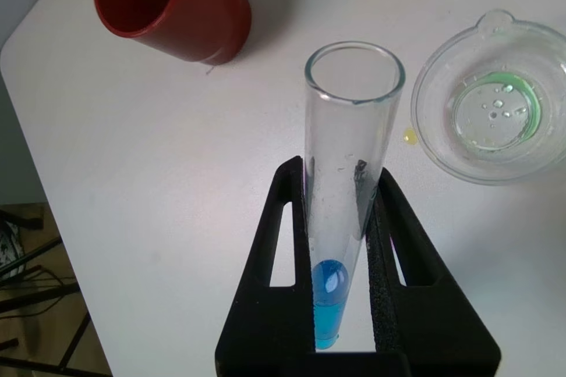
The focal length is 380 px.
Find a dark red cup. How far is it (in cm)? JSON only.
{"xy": [184, 14], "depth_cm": 24.3}
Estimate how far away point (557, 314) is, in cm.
22.4
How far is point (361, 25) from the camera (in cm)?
27.5
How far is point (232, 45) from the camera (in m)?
0.30
